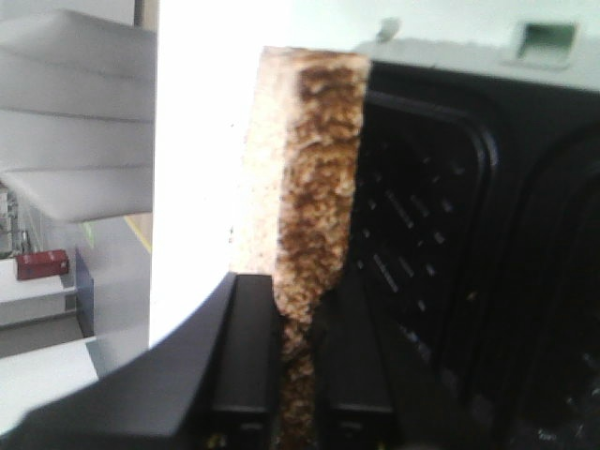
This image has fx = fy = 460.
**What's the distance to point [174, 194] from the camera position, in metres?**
Looks like 0.513 m.

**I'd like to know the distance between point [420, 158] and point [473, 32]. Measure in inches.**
About 1.7 in.

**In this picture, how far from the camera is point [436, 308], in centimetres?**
Close to 15.8 cm.

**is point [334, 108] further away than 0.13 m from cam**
no

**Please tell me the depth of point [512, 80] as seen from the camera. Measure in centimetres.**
12.9 cm.

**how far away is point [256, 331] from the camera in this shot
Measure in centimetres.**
9.1 cm, roughly.

